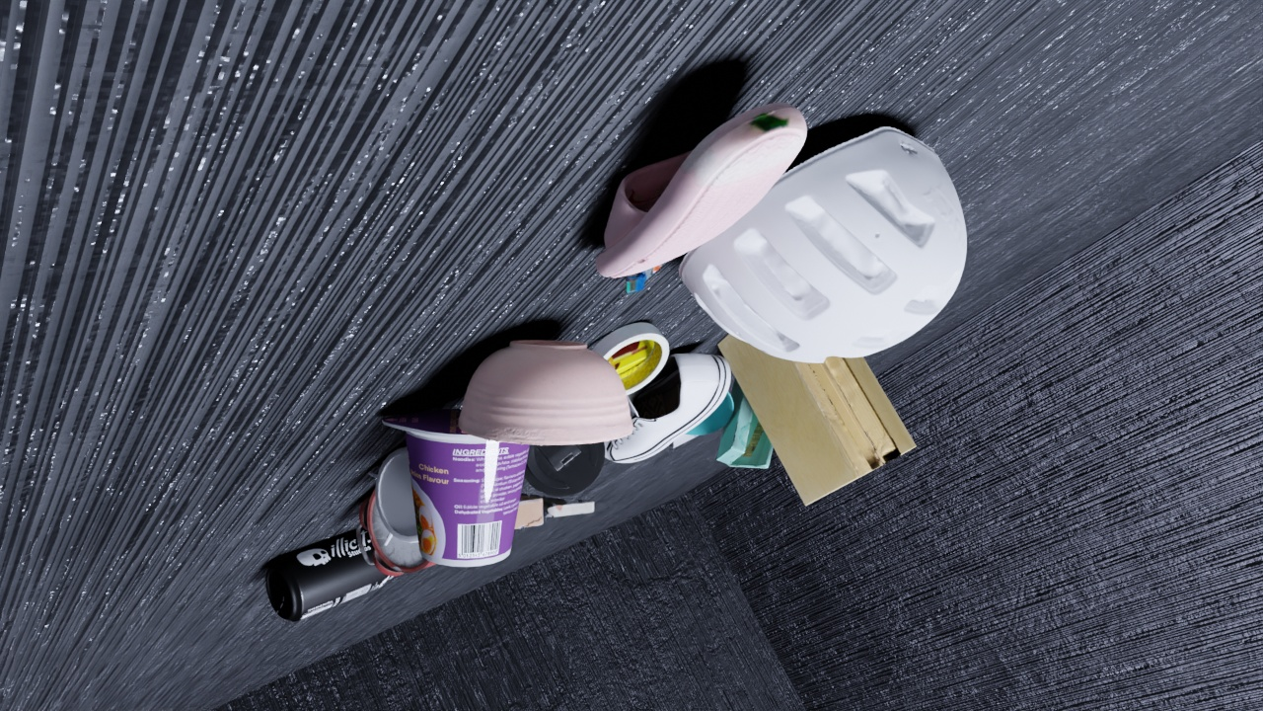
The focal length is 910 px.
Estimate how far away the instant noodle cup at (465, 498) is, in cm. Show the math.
Opposite edges: (454, 409), (454, 566)
True size across the line of sight ~ 14.2 cm
Apparent size = 566 - 409 = 157 px
Depth = focal length * true size / apparent size = 910 * 14.2 / 157 = 82.3 cm
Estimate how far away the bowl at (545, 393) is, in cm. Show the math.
Opposite edges: (458, 417), (632, 417)
True size across the line of sight ~ 15.0 cm
Apparent size = 632 - 458 = 174 px
Depth = focal length * true size / apparent size = 910 * 15.0 / 174 = 78.4 cm
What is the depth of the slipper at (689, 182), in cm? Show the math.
Opposite edges: (604, 243), (807, 133)
True size across the line of sight ~ 15.2 cm
Apparent size = sqrt((807 - 604)**2 + (243 - 133)**2) = 231 px
Depth = focal length * true size / apparent size = 910 * 15.2 / 231 = 59.9 cm
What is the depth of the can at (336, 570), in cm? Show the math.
Opposite edges: (267, 595), (370, 555)
True size across the line of sight ~ 14.0 cm
Apparent size = sqrt((370 - 267)**2 + (595 - 555)**2) = 110 px
Depth = focal length * true size / apparent size = 910 * 14.0 / 110 = 115.8 cm
